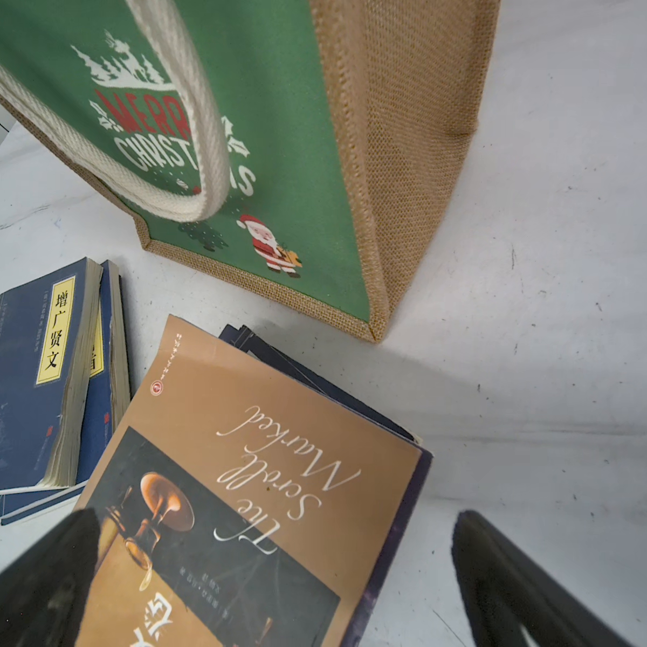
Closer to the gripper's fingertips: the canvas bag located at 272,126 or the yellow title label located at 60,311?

The canvas bag

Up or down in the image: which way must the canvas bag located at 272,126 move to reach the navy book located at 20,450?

Down

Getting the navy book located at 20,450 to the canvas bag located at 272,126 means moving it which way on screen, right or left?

Right

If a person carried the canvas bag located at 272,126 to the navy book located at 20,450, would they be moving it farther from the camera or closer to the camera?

Farther

